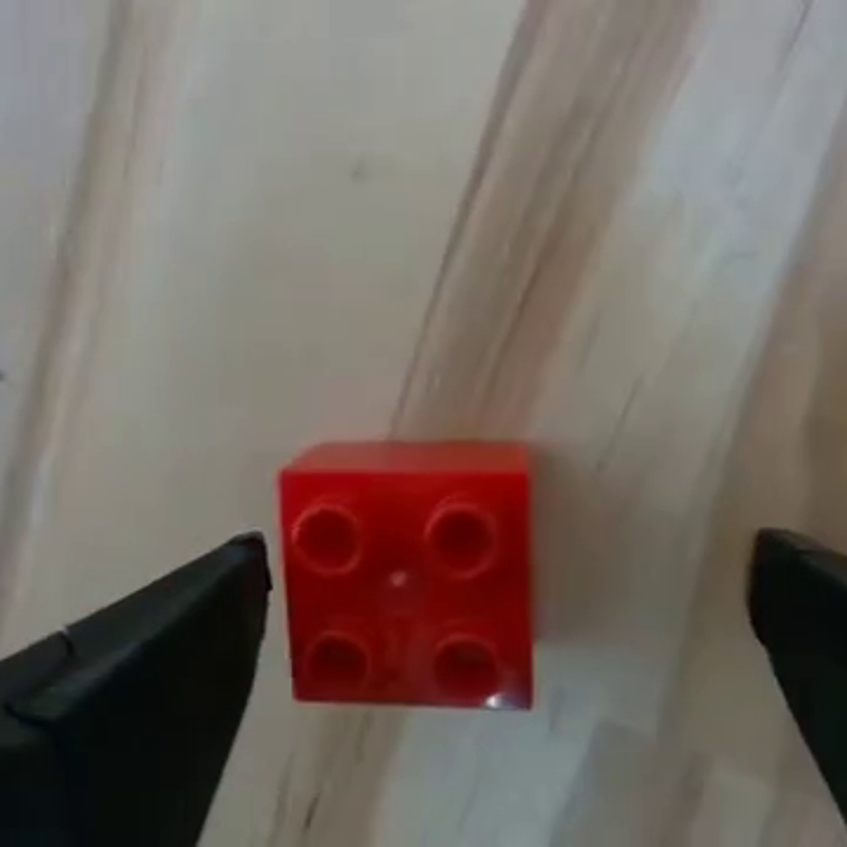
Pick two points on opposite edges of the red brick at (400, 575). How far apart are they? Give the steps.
True size ~ 2.7 cm
Edges: (284, 576), (531, 574)
Size in pixels = sqrt((531 - 284)**2 + (576 - 574)**2) = 247 px
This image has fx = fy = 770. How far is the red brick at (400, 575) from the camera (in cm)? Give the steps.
Distance from the camera = focal length * true size / size in pixels = 770 * 2.7 / 247 = 8.4 cm
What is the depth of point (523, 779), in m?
0.110
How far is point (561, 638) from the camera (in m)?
0.105
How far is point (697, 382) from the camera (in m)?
0.096
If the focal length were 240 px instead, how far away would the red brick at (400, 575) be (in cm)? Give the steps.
Distance from the camera = focal length * true size / size in pixels = 240 * 2.7 / 247 = 2.6 cm
